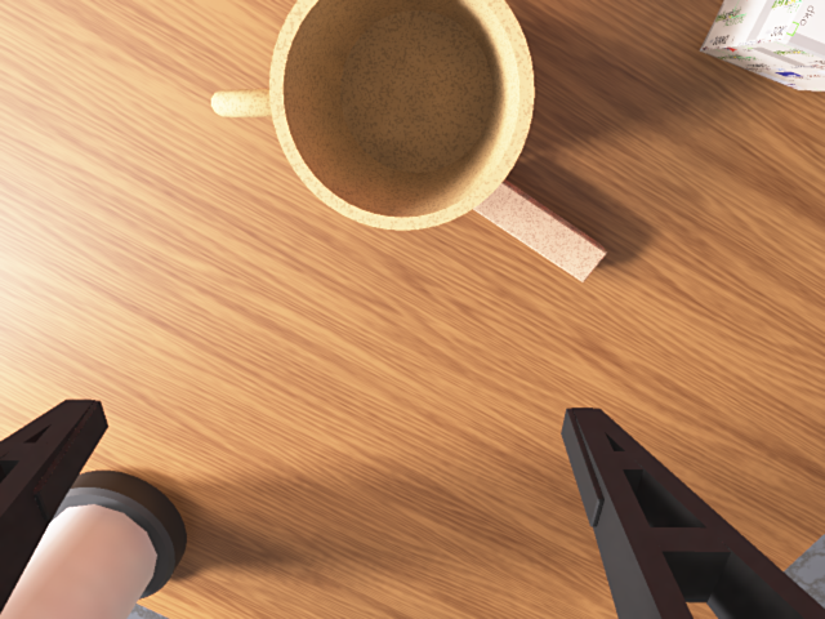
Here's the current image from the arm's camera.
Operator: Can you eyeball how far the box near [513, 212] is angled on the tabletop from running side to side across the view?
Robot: 33 deg.
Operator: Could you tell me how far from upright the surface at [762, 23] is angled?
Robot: 0 deg.
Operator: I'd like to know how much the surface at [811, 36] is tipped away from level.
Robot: 0 deg.
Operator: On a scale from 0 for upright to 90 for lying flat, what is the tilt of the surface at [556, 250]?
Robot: 90 deg.
